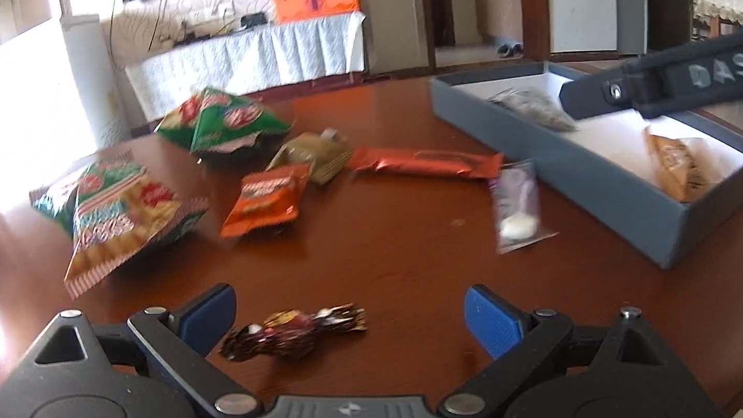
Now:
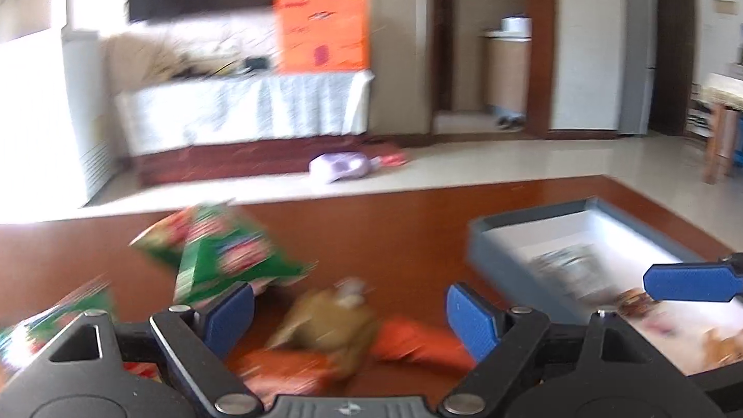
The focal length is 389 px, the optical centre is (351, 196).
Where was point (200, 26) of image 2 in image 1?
out of view
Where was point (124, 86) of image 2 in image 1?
[129, 60]
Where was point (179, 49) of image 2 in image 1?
[178, 18]
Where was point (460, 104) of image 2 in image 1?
[459, 38]
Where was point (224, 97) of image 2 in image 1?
[227, 54]
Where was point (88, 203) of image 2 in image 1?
hidden
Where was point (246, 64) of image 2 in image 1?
[244, 21]
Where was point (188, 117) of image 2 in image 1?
[195, 78]
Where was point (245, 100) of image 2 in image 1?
[247, 53]
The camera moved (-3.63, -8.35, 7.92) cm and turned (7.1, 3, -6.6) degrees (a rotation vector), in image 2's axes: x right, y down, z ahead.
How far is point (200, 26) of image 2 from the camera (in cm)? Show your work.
Same point in image 1: out of view, so can't triangulate
Depth by eye: about 195.9 cm
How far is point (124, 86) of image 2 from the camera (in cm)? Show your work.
Same point in image 1: (129, 60)
Lens distortion: too large to triangulate
Depth by eye: about 199.0 cm
